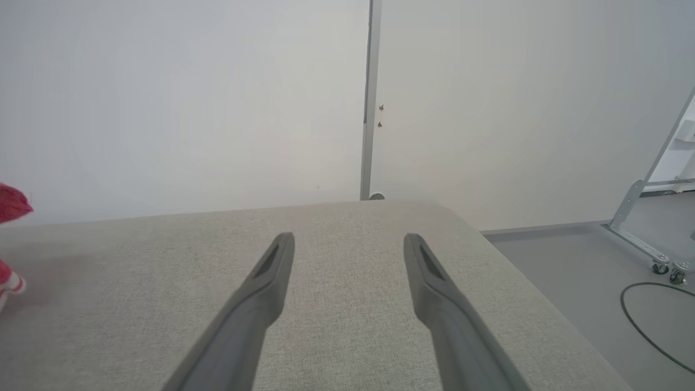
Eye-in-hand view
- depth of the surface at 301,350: 9.2 in
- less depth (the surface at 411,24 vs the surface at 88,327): the surface at 88,327
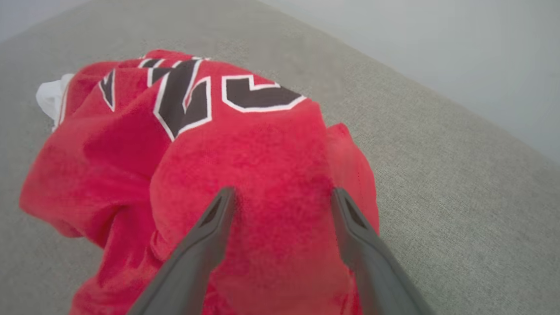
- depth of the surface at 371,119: 9.1 in
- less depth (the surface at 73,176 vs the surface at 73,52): the surface at 73,176
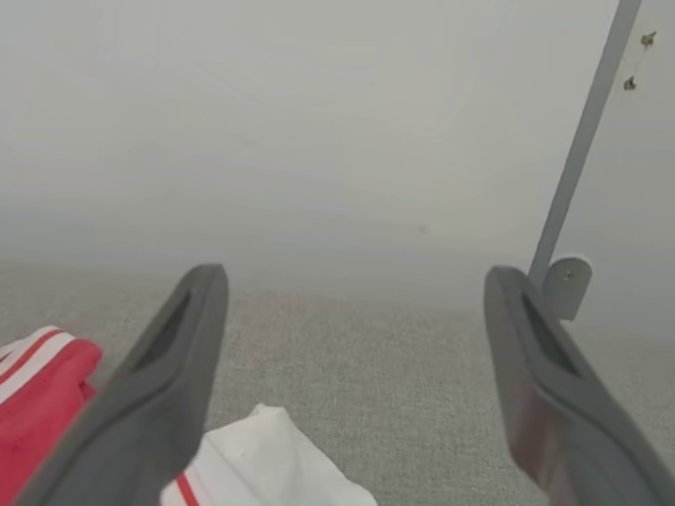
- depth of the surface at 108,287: 15.1 in
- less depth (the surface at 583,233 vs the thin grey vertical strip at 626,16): the thin grey vertical strip at 626,16
